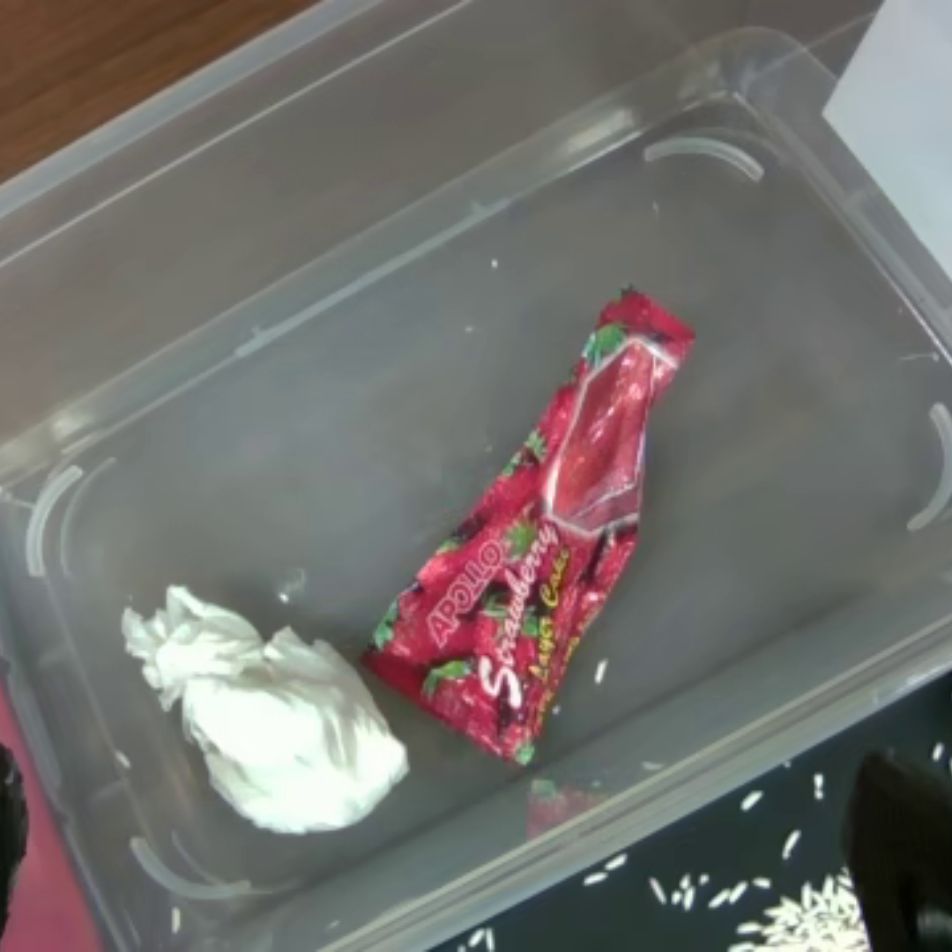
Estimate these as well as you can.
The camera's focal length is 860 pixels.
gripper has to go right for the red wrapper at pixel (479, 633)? Yes
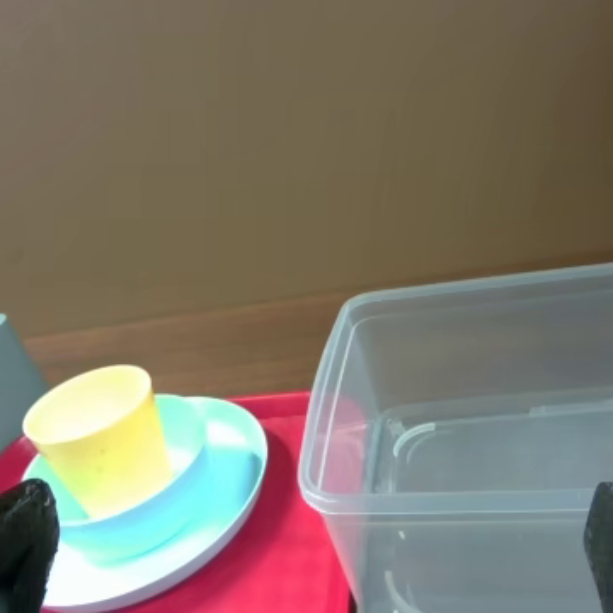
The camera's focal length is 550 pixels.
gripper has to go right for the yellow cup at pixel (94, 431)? No
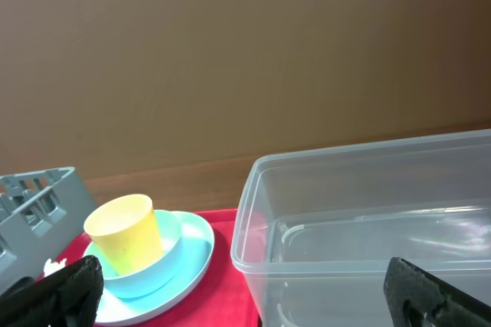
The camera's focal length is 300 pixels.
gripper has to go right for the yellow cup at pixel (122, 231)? No
